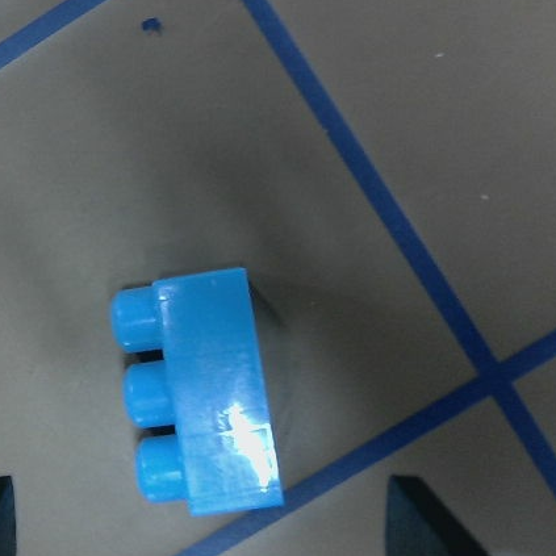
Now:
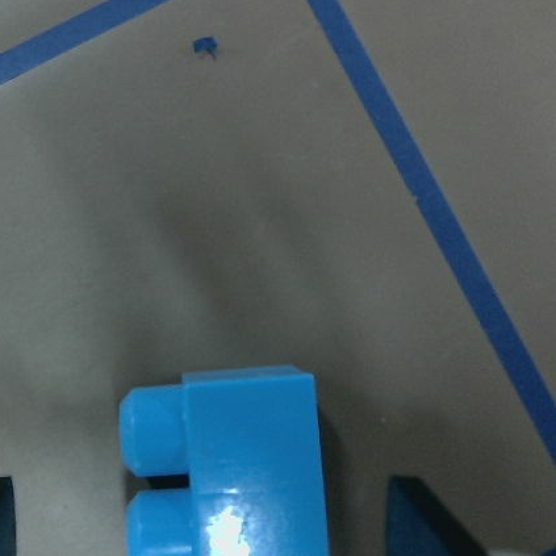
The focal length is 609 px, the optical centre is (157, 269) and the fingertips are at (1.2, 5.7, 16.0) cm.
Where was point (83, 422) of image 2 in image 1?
[87, 320]
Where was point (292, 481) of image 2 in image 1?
[237, 346]
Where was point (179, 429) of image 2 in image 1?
[153, 317]
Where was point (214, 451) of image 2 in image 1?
[180, 331]
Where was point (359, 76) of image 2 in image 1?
[275, 37]
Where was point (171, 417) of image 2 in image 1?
[147, 308]
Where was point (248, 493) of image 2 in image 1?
[206, 357]
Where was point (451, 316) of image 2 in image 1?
[360, 218]
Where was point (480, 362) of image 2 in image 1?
[385, 252]
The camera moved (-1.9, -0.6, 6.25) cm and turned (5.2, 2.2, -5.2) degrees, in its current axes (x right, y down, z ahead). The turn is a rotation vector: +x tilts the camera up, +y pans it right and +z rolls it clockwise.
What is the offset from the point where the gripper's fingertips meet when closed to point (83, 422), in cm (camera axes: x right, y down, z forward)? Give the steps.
In image 1: (87, 320)
Lens distortion: small
Corrected for the turn = (87, 320) rotated by (-5.2, -2.2, 5.2) degrees = (55, 369)
Disparity in y = 369 - 422 = -53 px
Pixels from centre = 369 - 269 = 100 px
Depth = (focal length · move down - pixels from centre · move ahead) / disparity = (609 · (-0.6) - 100 · 6.25) / (-53) = (-365.4 - 625) / (-53) = -990.4 / (-53) = 18.7 cm
Right of the camera = (x - centre x) · depth / focal length = (83 - 157) · 18.7 / 609 = -2.3 cm
Down from the camera = (y - centre y) · depth / focal length = (422 - 269) · 18.7 / 609 = 4.7 cm
From the fingertips = (right, down, depth) - fingertips = (-2.3, 4.7, 18.7) - (1.2, 5.7, 16.0) = (-3.5, -1.0, 2.7) cm
Would closing now pinch that exact spot? no
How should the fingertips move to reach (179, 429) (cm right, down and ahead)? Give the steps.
In image 1: (153, 317)
Lens distortion: small
Corrected for the turn = (153, 317) rotated by (-5.2, -2.2, 5.2) degrees = (123, 372)
Disparity in y = 372 - 429 = -57 px
Pixels from centre = 372 - 269 = 103 px
Depth = (focal length · move down - pixels from centre · move ahead) / disparity = (609 · (-0.6) - 103 · 6.25) / (-57) = (-365.4 - 643.75) / (-57) = -1009.15 / (-57) = 17.7 cm
Right of the camera = (x - centre x) · depth / focal length = (179 - 157) · 17.7 / 609 = 0.6 cm
Down from the camera = (y - centre y) · depth / focal length = (429 - 269) · 17.7 / 609 = 4.7 cm
From the fingertips = (right, down, depth) - fingertips = (0.6, 4.7, 17.7) - (1.2, 5.7, 16.0) = (-0.6, -1.0, 1.7) cm
Would closing now pinch that exact spot? no
